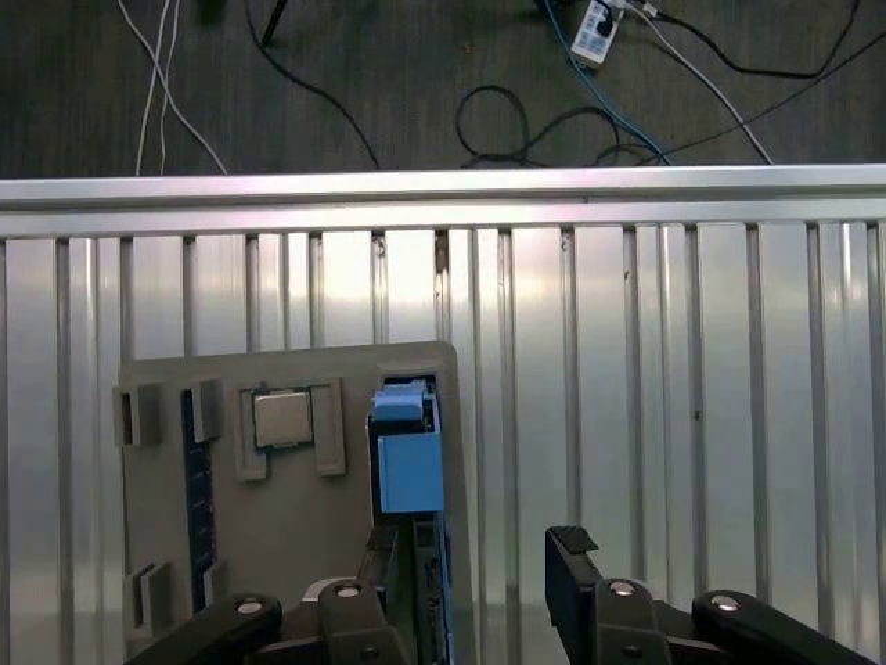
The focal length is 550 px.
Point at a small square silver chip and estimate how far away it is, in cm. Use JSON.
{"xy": [283, 419], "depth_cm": 32.7}
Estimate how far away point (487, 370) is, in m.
0.348
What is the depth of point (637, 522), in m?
0.350
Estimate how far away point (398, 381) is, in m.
0.312
